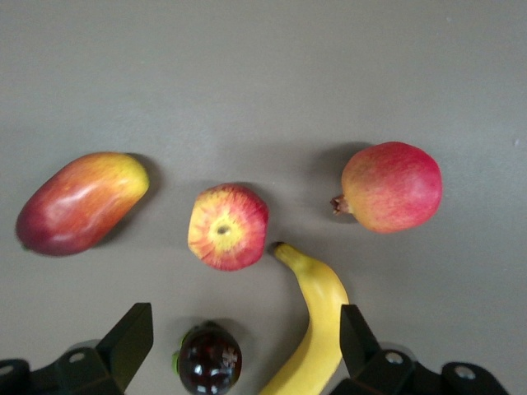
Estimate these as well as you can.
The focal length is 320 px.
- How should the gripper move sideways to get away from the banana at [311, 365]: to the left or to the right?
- Left
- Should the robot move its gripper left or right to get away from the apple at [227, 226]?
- Right
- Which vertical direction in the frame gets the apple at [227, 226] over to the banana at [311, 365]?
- Down
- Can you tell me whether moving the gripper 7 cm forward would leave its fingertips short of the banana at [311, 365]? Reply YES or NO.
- YES
